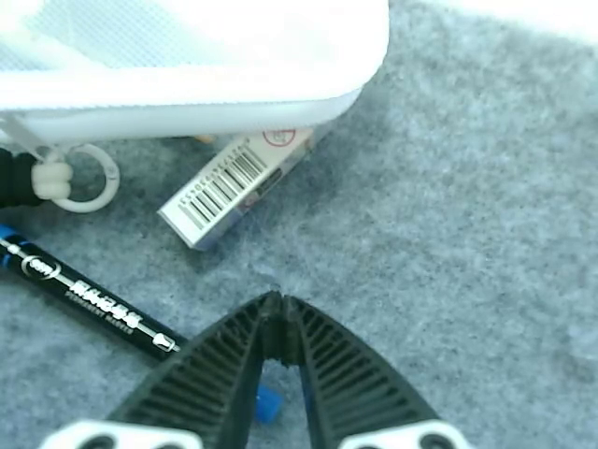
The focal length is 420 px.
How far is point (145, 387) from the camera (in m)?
0.087
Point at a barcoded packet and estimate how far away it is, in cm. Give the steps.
Pixel: (234, 187)
Endpoints: (222, 148), (265, 194)
Apparent size = sqrt((265 - 222)^2 + (194 - 148)^2) = 63 px
Real size: about 1.9 cm
Depth = focal length * real size / apparent size = 420 * 1.9 / 63 = 12.7 cm
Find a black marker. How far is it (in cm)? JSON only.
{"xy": [89, 295], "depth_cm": 12.8}
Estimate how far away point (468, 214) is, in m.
0.137
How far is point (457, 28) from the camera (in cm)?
14.7
